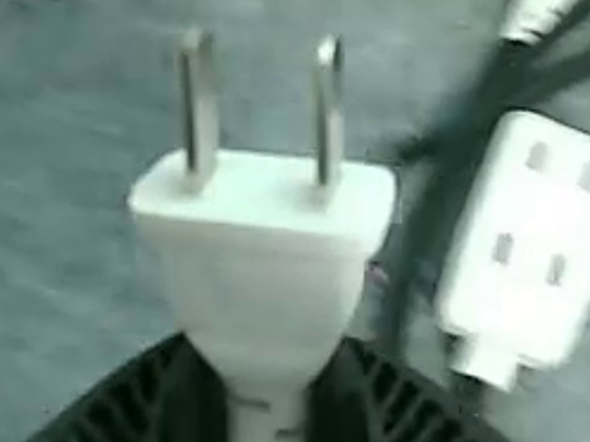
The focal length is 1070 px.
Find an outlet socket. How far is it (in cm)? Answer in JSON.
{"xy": [534, 241], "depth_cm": 22.5}
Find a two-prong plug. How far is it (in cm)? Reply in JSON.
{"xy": [260, 229], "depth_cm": 10.0}
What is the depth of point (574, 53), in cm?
25.8
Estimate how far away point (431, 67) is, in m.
0.254
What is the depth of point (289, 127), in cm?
24.6
